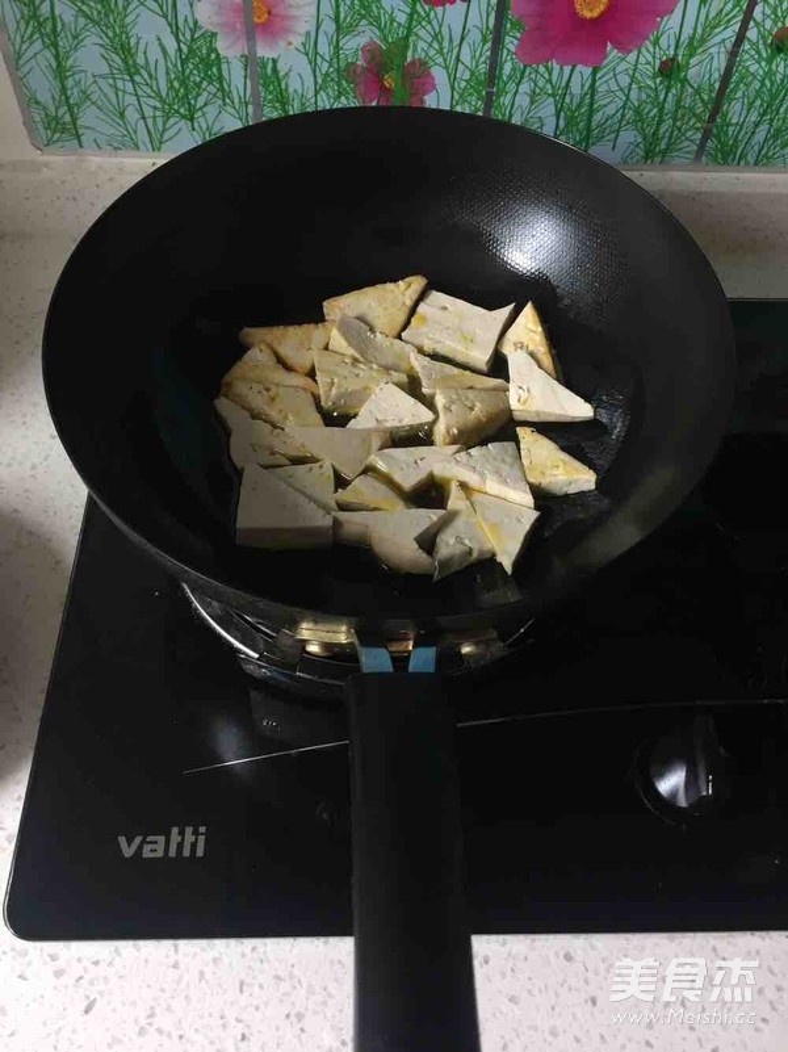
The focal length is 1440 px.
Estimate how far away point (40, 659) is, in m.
0.638
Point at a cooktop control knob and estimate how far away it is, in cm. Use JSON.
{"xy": [688, 770], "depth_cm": 59.6}
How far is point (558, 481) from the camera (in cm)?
66.3
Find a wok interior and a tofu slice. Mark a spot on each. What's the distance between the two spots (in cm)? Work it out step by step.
Wok interior: at (344, 242), depth ≈ 74.7 cm
Tofu slice: at (456, 330), depth ≈ 71.4 cm
Offset in the image plane ≈ 7.6 cm
Depth offset = 74.7 - 71.4 = 3.3 cm
Distance = √(offset in the image plane² + depth offset²) = √(7.6² + 3.3²) = 8.3 cm
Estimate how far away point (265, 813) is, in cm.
60.2
